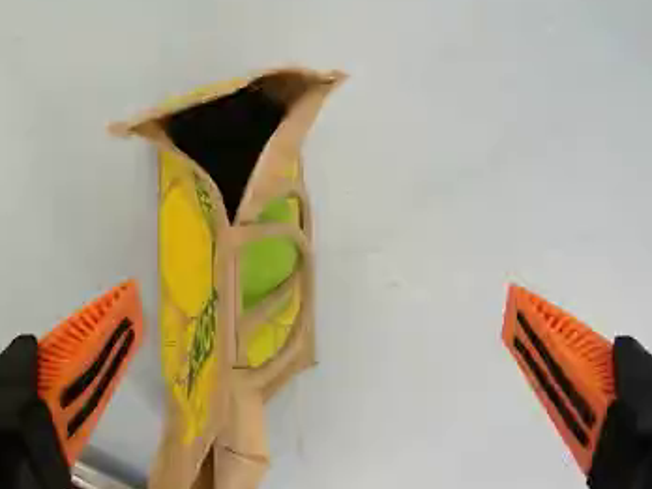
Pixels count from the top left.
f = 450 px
Which would the camera see as farther away: the spot at x=60, y=411 or the spot at x=88, y=270?
A. the spot at x=88, y=270 B. the spot at x=60, y=411
Answer: A
How far is it from the spot at x=467, y=124 over to the spot at x=311, y=450?
A. 96.1 cm B. 156.8 cm C. 59.0 cm
Answer: C
Estimate the distance between the camera and the spot at x=235, y=53.
A. 67.2 cm B. 133.4 cm
Answer: A
How far from the camera would you say the spot at x=467, y=124 is?
A. 327.2 cm B. 72.3 cm C. 153.8 cm
Answer: B
How far back from the lens is the spot at x=44, y=268?
A. 454.8 cm B. 128.2 cm C. 241.4 cm D. 68.0 cm
Answer: D
Depth reading at the spot at x=325, y=14?
A. 46.3 cm B. 67.8 cm C. 31.6 cm
Answer: B
Is the spot at x=311, y=450 at less than 200 cm from the camera?
A. Yes B. No
Answer: A
